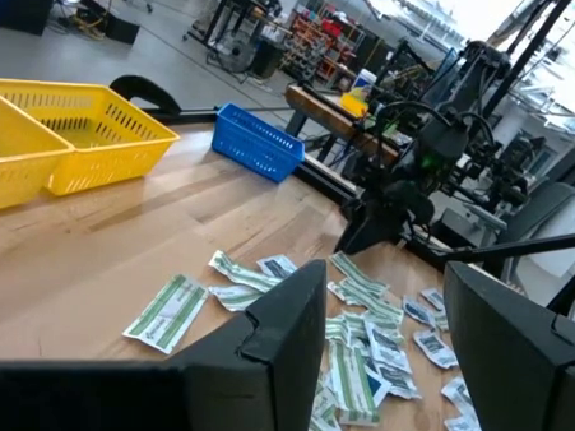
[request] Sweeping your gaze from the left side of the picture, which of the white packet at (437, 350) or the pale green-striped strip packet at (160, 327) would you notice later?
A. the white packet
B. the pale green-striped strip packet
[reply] A. the white packet
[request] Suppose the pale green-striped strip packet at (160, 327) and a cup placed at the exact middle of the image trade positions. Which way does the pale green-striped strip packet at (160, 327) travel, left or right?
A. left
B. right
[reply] B. right
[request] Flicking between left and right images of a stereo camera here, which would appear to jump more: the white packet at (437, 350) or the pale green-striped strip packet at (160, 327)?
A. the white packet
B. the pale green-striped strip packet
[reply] B. the pale green-striped strip packet
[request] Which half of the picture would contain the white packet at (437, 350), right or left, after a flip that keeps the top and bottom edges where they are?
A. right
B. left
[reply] B. left
